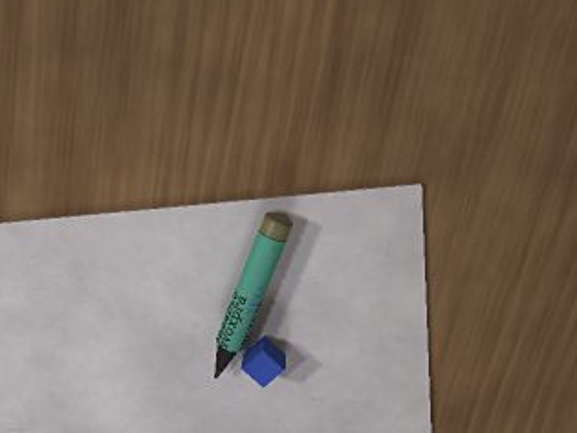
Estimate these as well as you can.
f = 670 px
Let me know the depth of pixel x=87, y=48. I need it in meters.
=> 0.376 metres
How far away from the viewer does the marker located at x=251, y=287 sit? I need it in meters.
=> 0.395 metres
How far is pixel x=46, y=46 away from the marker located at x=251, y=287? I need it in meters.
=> 0.173 metres
